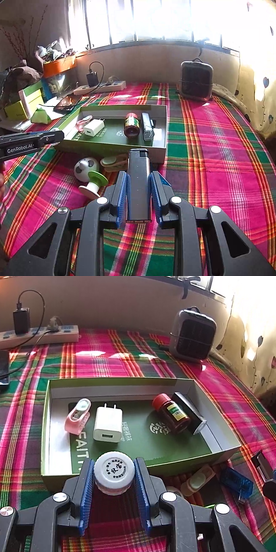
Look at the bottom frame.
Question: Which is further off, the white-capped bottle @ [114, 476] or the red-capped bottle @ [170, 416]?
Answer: the red-capped bottle

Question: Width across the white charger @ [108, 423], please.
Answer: about 1.3 inches

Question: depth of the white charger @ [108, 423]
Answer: about 8.1 inches

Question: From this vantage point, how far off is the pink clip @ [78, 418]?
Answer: about 8.4 inches

